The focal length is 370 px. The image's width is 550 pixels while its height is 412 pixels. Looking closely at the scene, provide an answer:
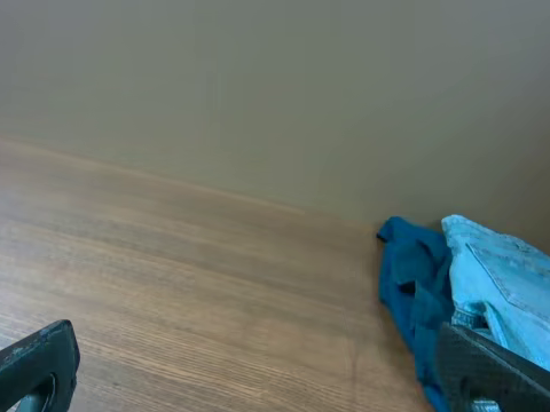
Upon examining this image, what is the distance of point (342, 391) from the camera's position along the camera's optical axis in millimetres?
311

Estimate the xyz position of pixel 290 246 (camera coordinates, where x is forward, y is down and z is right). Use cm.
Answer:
(51.2, 5.6, 2.1)

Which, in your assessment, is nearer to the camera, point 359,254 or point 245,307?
point 245,307

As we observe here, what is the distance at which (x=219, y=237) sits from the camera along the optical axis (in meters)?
0.50

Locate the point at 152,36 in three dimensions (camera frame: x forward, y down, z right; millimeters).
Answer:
(554, -258, -185)

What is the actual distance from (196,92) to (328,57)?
0.21 m

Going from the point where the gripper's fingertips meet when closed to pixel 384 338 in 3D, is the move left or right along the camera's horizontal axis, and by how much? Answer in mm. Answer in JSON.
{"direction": "right", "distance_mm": 114}

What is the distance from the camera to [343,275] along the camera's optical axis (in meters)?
0.47

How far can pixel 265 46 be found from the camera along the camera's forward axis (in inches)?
21.19

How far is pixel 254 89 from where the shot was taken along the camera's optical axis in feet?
1.86

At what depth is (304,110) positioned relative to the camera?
1.867 feet

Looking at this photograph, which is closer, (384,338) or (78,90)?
(384,338)

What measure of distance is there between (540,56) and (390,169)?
0.786 feet

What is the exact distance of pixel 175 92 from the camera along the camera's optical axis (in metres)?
0.58

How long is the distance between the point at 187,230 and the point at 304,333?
0.22m

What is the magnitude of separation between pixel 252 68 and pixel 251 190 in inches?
7.82

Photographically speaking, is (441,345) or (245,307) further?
(245,307)

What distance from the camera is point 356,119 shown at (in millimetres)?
563

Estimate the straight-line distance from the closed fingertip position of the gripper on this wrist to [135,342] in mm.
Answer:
264

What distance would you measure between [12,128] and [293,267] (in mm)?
578

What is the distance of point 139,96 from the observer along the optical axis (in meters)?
0.60

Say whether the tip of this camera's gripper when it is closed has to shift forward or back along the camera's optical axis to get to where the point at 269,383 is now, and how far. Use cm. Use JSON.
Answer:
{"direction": "forward", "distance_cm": 21.0}

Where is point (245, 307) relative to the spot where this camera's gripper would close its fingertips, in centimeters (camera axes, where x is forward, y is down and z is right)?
(28.9, 7.0, -2.7)

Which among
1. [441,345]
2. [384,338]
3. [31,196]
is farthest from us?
[31,196]

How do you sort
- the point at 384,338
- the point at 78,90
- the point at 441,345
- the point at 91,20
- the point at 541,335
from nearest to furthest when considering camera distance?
the point at 441,345 < the point at 541,335 < the point at 384,338 < the point at 91,20 < the point at 78,90

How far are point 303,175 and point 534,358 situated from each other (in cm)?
40.0

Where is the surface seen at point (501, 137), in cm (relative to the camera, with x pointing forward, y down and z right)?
(54.4, -9.9, 32.8)
